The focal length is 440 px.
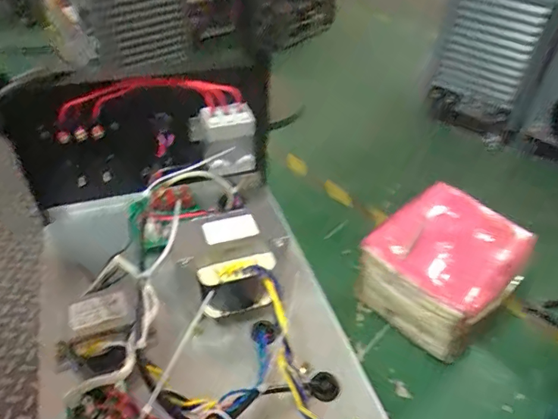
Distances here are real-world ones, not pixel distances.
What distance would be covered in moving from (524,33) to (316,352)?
94.9cm

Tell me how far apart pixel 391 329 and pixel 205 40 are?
1577 mm

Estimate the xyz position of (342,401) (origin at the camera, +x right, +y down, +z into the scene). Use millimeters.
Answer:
(63, 188, 433)

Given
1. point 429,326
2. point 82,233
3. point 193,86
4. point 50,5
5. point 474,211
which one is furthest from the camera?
point 50,5

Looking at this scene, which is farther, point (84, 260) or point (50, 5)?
point (50, 5)

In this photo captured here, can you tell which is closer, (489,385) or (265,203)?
(265,203)

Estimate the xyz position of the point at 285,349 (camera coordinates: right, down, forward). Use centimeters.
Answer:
(0.6, 12.4, 39.5)

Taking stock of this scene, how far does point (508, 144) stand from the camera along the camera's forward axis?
143.4cm

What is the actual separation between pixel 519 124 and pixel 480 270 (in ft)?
2.398

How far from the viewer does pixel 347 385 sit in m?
0.439

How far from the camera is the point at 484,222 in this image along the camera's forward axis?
0.953 metres

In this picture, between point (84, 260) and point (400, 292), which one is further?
point (400, 292)

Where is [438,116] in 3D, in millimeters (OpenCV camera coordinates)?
(569, -330, 1580)

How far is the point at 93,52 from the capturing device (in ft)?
5.094

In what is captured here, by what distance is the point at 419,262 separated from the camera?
90.6cm

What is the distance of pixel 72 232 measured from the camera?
0.580 meters

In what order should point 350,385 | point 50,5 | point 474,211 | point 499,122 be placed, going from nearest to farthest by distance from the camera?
point 350,385 → point 474,211 → point 499,122 → point 50,5

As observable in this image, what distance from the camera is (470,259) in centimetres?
88.5

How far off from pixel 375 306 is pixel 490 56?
0.865 metres

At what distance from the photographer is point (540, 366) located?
874 mm

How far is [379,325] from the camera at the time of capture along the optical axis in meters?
0.990

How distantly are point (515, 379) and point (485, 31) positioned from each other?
0.903 metres

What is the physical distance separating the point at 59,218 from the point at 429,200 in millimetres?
777
